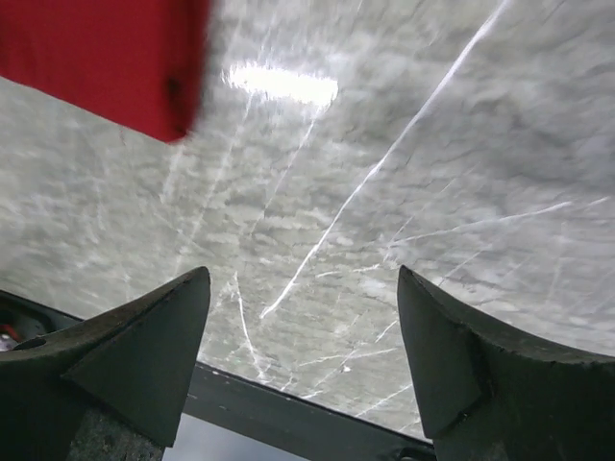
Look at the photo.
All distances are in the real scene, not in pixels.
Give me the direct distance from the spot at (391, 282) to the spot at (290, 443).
28.5 centimetres
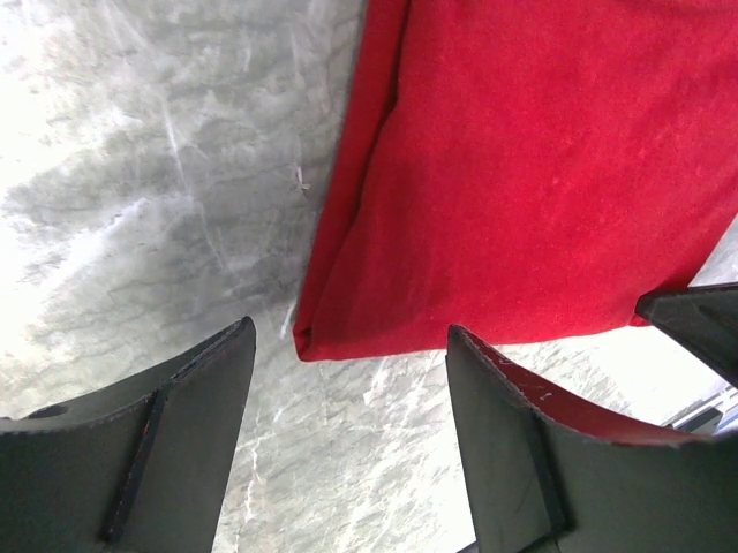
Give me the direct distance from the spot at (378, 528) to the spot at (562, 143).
23.7 centimetres
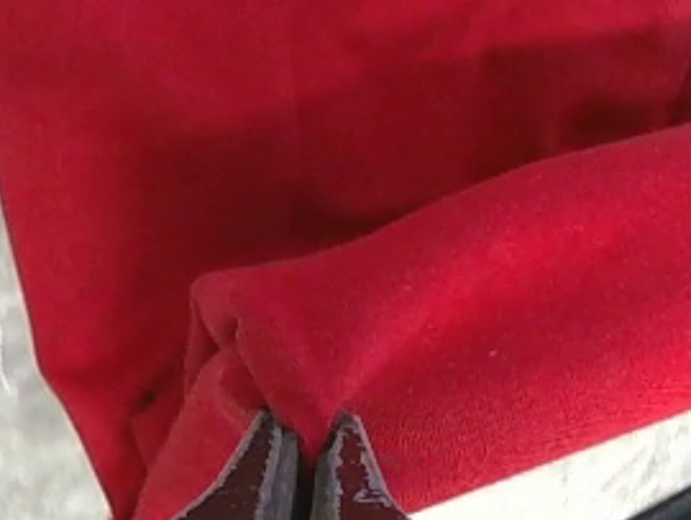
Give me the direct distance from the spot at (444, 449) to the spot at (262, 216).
12.2 centimetres
